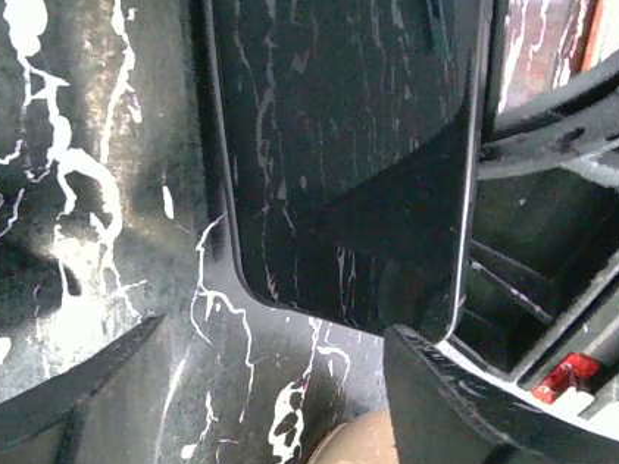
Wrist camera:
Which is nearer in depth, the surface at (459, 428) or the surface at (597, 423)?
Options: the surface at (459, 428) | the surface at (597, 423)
the surface at (459, 428)
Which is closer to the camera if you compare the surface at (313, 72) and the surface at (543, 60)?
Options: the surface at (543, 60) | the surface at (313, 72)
the surface at (313, 72)
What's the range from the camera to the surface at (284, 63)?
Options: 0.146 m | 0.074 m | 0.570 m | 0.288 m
0.146 m
